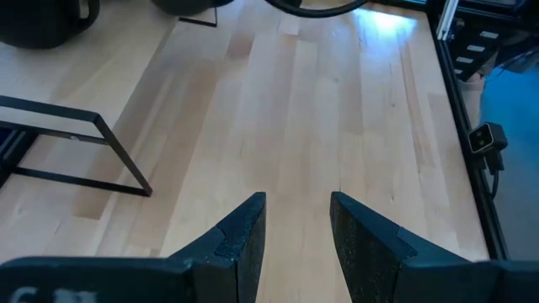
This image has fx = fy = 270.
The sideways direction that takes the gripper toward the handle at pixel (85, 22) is left.
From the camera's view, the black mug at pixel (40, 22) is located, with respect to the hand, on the left.
